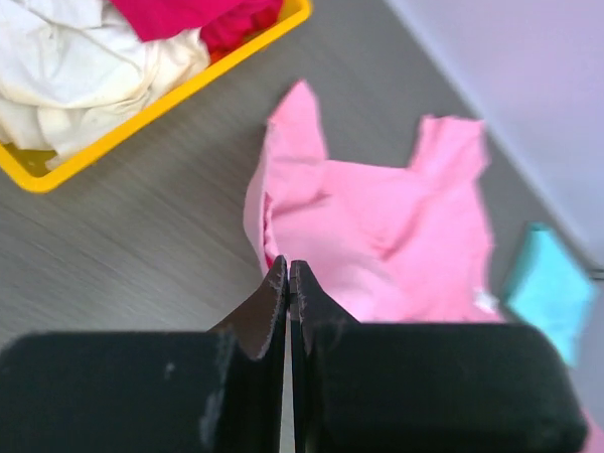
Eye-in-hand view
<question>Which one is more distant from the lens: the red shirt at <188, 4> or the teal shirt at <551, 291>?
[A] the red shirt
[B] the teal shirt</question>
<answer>[B] the teal shirt</answer>
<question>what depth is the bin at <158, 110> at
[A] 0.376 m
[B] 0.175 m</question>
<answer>[A] 0.376 m</answer>
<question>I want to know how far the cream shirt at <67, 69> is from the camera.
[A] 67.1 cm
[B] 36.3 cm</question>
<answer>[B] 36.3 cm</answer>
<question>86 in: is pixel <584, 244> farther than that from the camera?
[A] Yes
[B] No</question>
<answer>[B] No</answer>
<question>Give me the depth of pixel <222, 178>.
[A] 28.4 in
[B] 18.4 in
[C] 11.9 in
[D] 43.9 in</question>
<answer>[B] 18.4 in</answer>
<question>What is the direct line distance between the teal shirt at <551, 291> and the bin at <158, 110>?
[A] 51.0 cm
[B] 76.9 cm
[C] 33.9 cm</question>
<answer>[B] 76.9 cm</answer>
